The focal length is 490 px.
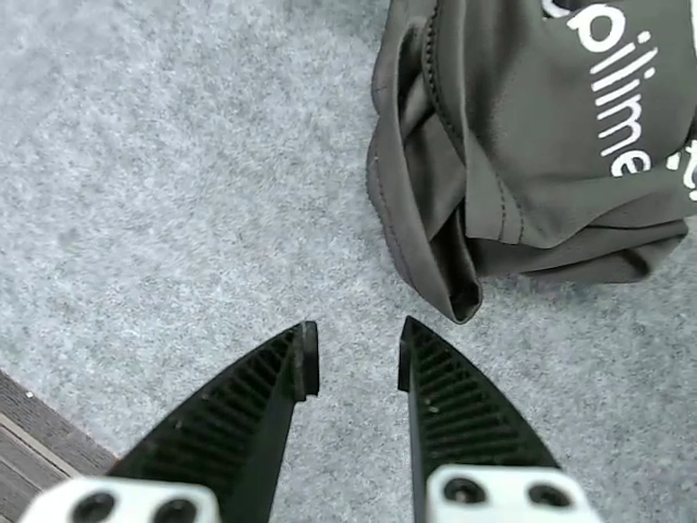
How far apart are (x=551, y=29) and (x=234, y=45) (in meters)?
0.120

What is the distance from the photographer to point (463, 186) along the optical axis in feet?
0.526

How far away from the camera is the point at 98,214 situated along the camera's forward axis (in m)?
0.219

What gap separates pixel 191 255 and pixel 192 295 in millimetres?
19

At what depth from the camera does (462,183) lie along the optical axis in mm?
160

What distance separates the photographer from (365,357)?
23.2 cm

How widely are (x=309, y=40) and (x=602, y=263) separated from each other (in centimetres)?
13.9

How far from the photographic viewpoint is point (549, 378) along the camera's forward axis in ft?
0.759

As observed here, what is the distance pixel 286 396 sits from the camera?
0.119 meters

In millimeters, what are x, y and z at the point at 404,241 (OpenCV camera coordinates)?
(22, -5, 162)

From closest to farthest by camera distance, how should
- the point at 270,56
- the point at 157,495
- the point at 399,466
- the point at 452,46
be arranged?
the point at 157,495 < the point at 452,46 < the point at 270,56 < the point at 399,466

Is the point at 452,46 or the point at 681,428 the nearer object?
the point at 452,46

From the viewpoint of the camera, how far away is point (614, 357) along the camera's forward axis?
22.7 cm

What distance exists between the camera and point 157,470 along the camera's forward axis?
83 mm

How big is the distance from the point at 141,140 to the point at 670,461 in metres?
0.288

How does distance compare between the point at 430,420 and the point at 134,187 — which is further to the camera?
the point at 134,187

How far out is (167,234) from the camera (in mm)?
221

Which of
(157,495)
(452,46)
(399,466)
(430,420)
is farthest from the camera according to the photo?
(399,466)

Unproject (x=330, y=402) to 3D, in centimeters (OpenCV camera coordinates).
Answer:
(-0.3, 7.0, 23.9)

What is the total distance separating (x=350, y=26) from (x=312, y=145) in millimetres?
48

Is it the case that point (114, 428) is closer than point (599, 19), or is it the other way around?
point (599, 19)

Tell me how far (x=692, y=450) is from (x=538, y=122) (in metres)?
0.195

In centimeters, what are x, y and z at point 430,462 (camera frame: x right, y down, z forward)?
(1.5, 3.3, 8.1)
